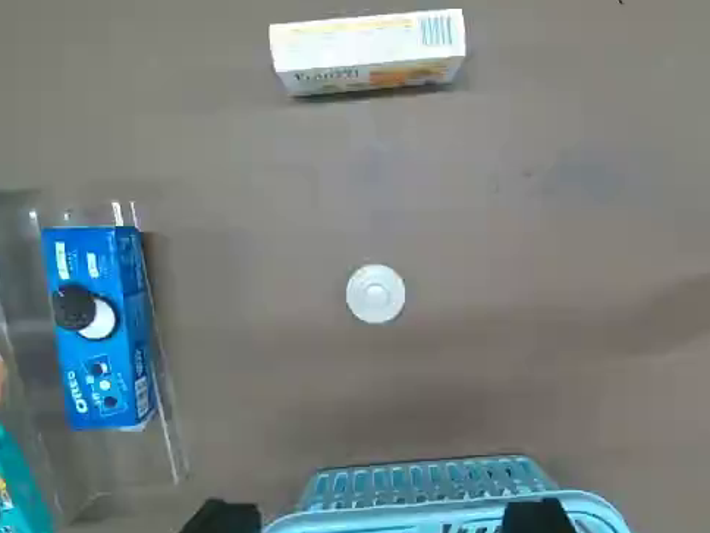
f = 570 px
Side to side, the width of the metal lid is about 0.06 metres.
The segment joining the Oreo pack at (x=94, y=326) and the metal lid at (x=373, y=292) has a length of 0.25 metres.
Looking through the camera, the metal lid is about 0.58 metres away.
